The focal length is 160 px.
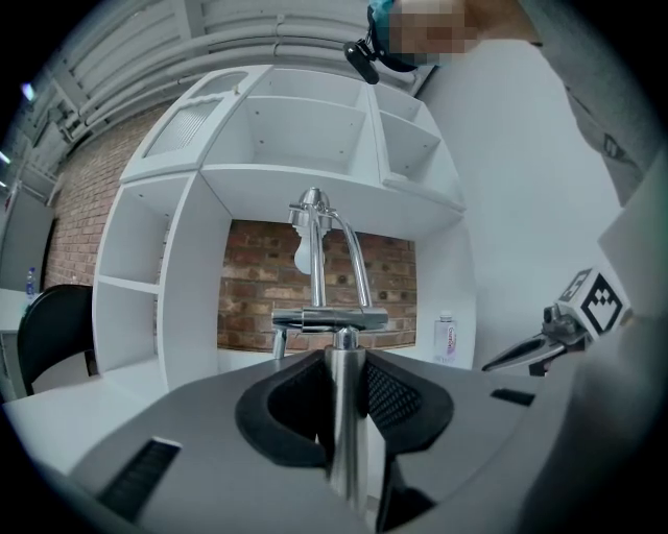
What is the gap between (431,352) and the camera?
18.14 inches

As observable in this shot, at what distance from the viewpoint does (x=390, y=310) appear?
603mm

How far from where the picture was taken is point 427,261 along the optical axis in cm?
53.1

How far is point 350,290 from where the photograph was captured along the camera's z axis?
1.897ft

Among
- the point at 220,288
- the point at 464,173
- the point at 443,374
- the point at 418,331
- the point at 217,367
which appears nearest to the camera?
the point at 443,374

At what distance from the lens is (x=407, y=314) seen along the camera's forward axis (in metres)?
0.618

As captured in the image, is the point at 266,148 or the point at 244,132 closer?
the point at 244,132

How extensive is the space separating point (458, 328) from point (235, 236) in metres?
0.792

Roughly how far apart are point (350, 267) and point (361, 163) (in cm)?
35.8

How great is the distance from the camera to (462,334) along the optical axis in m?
0.354

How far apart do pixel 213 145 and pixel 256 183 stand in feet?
0.503

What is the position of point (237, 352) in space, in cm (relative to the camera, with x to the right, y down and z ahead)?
(-29.7, 25.4, 39.5)

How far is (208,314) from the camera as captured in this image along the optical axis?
0.339 metres

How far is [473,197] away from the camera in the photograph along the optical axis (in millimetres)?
592

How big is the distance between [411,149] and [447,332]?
63.5 cm

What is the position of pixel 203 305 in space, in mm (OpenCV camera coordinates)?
(-329, 92, 316)

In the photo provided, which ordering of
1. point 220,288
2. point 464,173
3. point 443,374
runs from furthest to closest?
point 464,173 > point 220,288 > point 443,374

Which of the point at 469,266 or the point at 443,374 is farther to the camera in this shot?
the point at 469,266

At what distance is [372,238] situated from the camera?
0.634m

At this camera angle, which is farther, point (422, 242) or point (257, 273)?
point (422, 242)

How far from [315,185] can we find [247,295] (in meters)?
0.418

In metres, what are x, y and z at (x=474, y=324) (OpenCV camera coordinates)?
(0.369, 0.153, 0.329)

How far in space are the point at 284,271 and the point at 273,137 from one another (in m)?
0.504
